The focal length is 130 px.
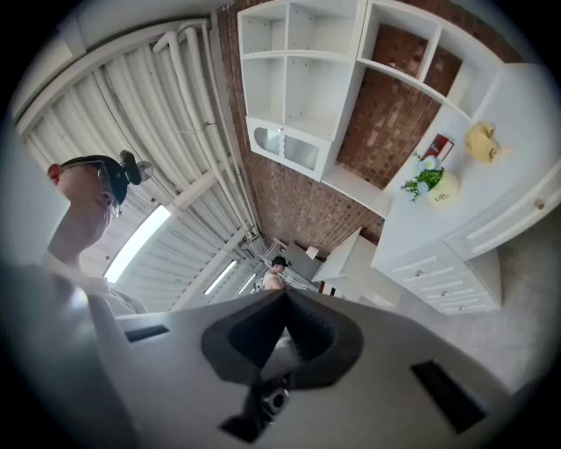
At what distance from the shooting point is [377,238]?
1.331 metres

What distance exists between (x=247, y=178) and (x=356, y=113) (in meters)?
1.880

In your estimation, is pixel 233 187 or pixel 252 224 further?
pixel 252 224

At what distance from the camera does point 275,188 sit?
1902 millimetres

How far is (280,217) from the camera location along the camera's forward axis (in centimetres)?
250.9

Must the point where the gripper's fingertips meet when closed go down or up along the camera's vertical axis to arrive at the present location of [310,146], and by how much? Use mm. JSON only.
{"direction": "up", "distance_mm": 511}

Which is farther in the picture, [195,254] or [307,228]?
[195,254]

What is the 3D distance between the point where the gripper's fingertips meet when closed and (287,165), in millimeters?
969

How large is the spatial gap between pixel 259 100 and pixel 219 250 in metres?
3.316

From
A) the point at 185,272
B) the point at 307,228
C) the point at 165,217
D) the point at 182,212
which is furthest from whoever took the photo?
the point at 185,272

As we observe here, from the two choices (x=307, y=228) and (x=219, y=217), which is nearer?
(x=307, y=228)

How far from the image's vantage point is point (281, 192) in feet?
6.104

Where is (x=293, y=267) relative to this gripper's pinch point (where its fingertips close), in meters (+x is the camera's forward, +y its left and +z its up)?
(2.477, -0.158, -0.846)

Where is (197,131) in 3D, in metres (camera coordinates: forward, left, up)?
(1.048, 0.899, 0.932)

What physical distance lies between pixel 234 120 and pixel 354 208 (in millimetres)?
1718

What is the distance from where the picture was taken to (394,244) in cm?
51.9

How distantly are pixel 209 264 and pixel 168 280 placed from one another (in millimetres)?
1051

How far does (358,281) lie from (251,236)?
288.6 centimetres

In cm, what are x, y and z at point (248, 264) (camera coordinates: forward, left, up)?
(456.3, 133.9, -148.5)

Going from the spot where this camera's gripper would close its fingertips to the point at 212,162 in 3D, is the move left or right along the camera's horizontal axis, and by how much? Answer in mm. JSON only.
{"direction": "left", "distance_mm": 881}

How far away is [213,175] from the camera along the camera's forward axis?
1748mm

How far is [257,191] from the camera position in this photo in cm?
230.8

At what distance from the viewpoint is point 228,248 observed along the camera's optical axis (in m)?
3.284

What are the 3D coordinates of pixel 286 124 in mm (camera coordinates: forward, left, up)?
(710, -3, 614)

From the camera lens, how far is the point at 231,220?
3.071m

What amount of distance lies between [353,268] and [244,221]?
229.7 centimetres

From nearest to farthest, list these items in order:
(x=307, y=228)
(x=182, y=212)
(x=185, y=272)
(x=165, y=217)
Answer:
(x=165, y=217) → (x=182, y=212) → (x=307, y=228) → (x=185, y=272)
